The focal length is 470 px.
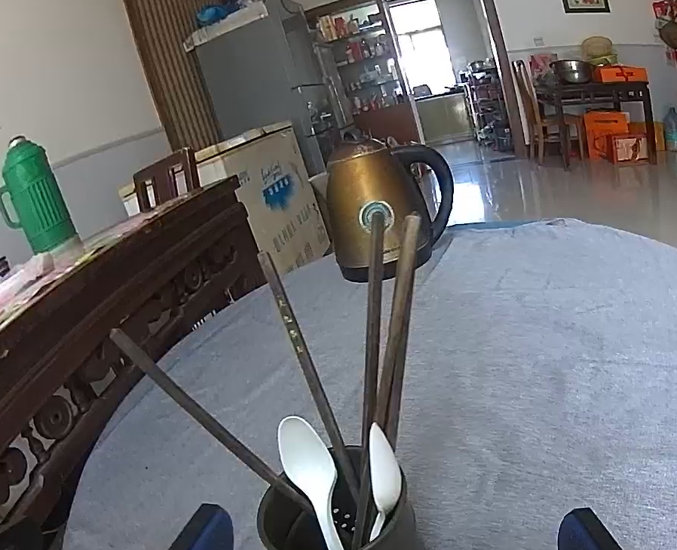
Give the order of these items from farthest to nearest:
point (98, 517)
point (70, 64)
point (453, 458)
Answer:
point (70, 64) > point (98, 517) > point (453, 458)

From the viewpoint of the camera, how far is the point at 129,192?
1.91 metres

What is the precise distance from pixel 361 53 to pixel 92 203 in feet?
10.40

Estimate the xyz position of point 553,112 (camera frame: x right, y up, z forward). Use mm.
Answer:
(1820, 1541, 3646)

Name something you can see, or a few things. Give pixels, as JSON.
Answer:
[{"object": "brass electric kettle", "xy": [372, 203]}]

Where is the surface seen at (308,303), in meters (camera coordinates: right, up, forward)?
(-0.049, -0.047, 0.768)

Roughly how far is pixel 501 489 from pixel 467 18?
15.034ft

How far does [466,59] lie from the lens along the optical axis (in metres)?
4.10

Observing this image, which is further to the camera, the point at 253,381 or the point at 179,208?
the point at 179,208

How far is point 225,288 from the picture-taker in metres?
0.98

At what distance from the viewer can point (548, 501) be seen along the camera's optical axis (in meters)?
0.29

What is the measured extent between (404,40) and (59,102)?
3391 millimetres

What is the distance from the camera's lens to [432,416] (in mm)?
421

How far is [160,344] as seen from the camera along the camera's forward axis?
75.3 centimetres

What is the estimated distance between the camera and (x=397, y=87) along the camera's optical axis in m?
4.24

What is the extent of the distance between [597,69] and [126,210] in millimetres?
3449

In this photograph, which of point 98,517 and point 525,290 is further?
point 525,290

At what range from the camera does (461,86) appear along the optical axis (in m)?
4.25
